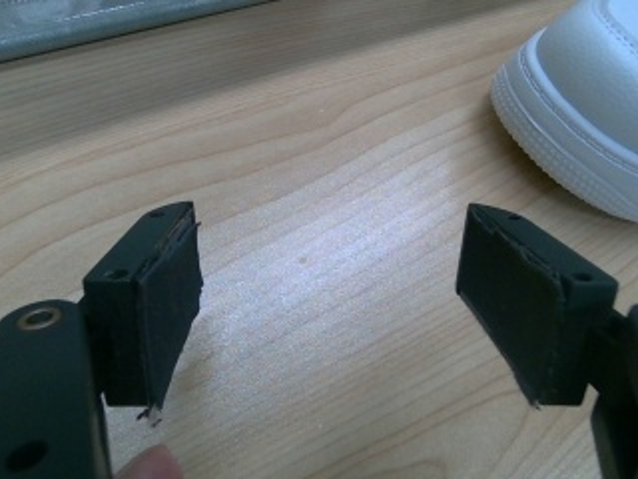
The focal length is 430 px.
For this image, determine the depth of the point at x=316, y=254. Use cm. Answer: 15.1 cm
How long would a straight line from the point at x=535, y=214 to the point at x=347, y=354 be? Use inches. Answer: 4.0 in
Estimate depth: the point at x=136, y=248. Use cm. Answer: 7.9 cm
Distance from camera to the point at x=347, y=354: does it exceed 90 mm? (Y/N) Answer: Y
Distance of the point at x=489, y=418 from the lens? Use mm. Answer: 137 mm
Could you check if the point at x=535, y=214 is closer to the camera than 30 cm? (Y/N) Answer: Y
